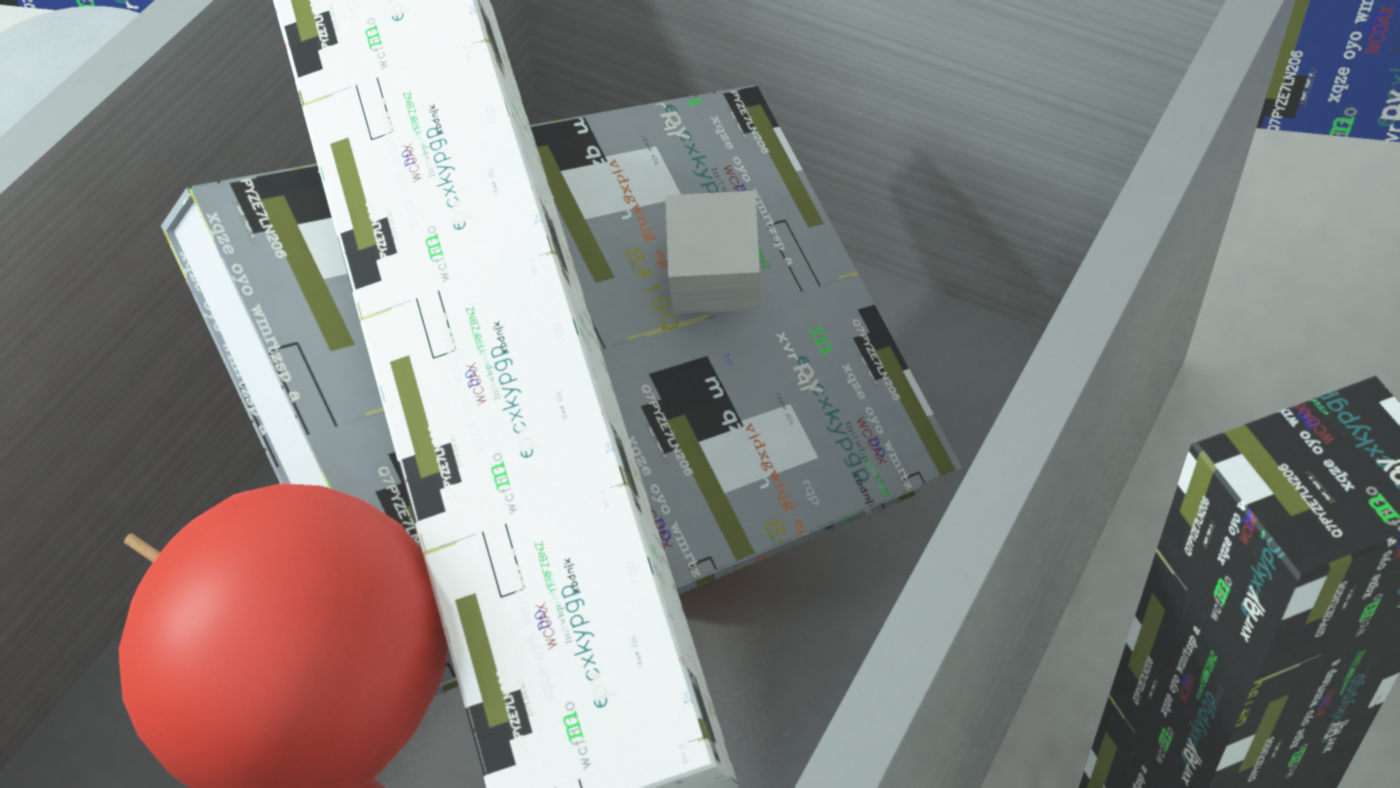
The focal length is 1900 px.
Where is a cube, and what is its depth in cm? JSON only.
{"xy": [713, 252], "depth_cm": 48.6}
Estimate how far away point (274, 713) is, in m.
0.359
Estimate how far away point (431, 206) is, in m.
0.409
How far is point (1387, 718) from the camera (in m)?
0.554
